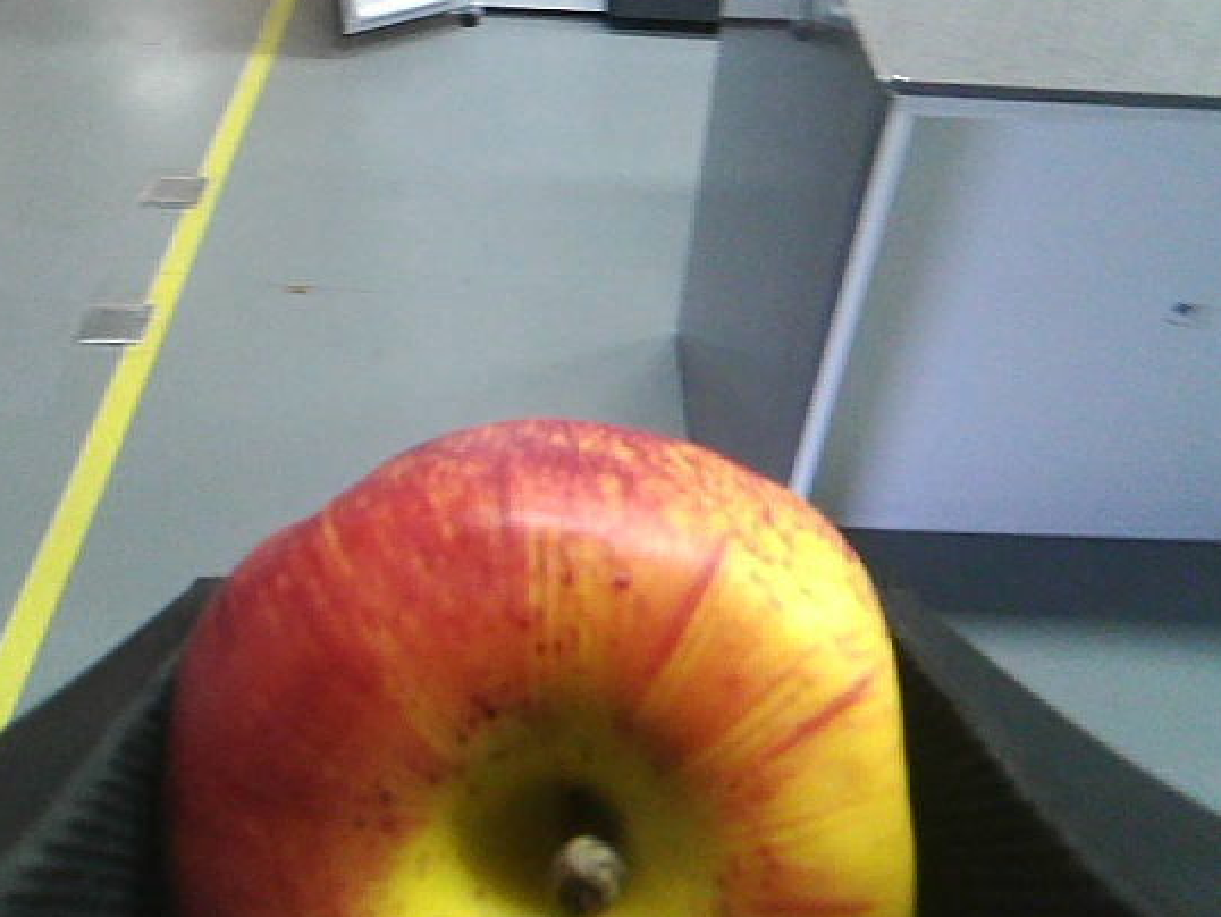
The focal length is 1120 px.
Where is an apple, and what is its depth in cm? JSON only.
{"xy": [552, 702], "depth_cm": 8.7}
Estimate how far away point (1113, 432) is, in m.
1.601
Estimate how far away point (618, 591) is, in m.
0.087
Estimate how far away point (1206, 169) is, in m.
1.242
